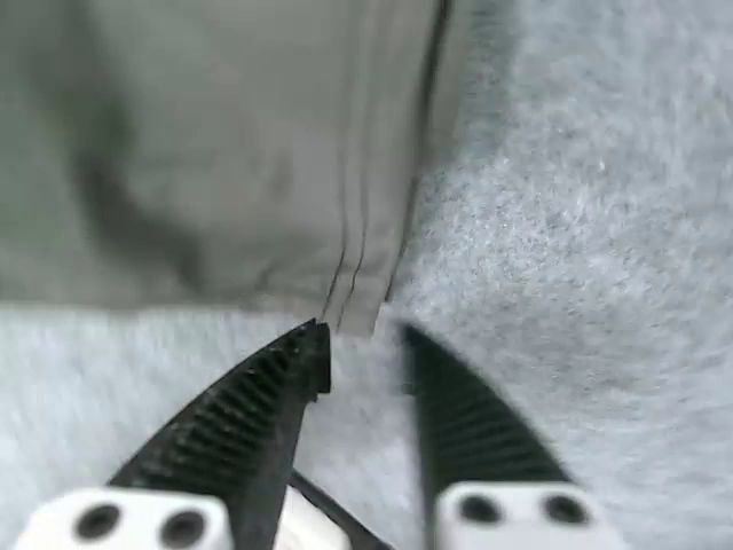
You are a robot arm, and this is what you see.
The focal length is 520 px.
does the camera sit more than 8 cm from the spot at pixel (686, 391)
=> Yep
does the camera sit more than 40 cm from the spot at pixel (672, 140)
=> Nope
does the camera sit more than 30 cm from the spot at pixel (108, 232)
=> Nope
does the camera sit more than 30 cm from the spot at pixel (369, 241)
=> Nope
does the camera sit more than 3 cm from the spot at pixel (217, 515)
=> Yep
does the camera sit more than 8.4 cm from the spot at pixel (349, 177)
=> Yep
